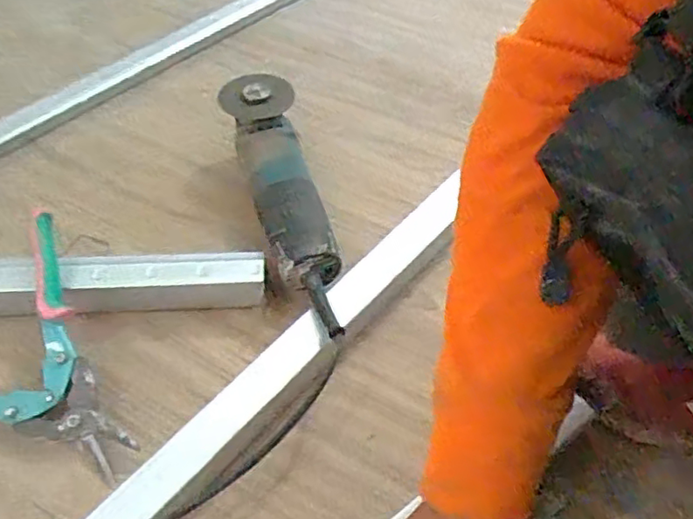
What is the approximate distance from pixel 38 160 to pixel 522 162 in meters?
0.595

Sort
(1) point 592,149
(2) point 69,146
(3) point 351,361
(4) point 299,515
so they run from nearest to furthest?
(1) point 592,149, (4) point 299,515, (3) point 351,361, (2) point 69,146

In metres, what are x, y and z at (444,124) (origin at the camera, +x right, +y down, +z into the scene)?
(0.117, -0.162, 0.734)

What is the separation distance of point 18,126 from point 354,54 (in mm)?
435

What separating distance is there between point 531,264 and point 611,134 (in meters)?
0.072

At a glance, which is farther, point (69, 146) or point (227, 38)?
point (227, 38)

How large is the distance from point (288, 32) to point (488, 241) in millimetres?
678

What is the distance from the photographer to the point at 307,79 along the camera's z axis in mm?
815

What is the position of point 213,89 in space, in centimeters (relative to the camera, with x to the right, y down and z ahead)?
(-17.3, -22.1, 79.2)

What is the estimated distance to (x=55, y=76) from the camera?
104.2 centimetres

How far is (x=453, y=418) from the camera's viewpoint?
0.993ft

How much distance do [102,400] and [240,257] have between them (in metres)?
0.171

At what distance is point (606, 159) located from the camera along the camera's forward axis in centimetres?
24.4

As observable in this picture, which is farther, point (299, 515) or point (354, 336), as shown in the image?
point (354, 336)

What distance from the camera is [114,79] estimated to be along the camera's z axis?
747 mm

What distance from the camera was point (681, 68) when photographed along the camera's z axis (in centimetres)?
21.8

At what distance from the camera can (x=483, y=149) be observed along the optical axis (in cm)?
29.6

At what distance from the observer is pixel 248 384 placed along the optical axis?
49.6 cm

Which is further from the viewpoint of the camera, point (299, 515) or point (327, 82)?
point (327, 82)

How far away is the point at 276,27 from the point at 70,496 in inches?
26.29

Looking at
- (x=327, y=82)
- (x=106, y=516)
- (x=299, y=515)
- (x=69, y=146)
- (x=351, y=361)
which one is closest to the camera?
(x=106, y=516)

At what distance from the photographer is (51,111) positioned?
28.12 inches

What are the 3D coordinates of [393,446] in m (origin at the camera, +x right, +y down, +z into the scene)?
(0.040, 0.157, 0.516)
